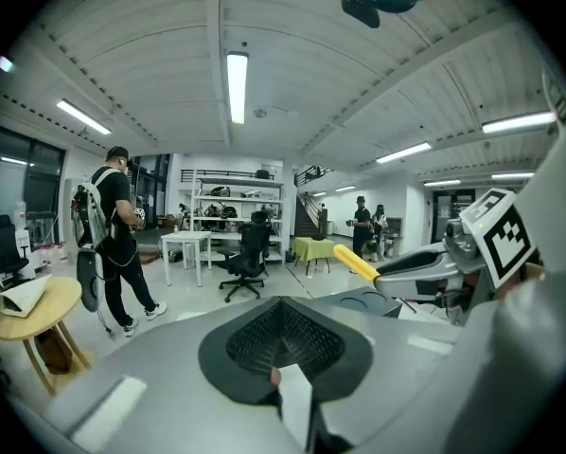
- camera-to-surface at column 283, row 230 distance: 3.50 m
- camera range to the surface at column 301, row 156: 3.64 m
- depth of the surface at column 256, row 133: 2.79 m
